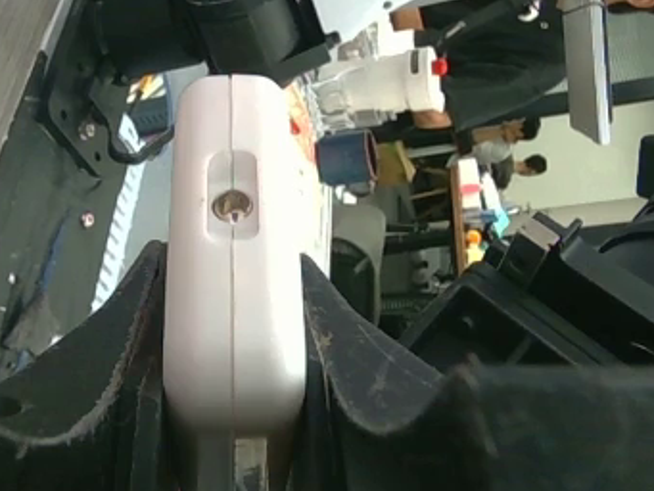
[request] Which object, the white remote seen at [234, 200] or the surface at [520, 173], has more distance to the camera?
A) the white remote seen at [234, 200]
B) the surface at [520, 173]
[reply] B
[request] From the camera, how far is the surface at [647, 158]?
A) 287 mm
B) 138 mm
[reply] A
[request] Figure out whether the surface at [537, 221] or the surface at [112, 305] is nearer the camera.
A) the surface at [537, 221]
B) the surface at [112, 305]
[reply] B
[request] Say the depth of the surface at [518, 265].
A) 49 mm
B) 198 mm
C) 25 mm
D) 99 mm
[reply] B
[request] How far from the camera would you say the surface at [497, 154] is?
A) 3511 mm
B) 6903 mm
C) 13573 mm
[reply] A
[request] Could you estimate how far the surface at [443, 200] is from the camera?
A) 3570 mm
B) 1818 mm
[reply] A
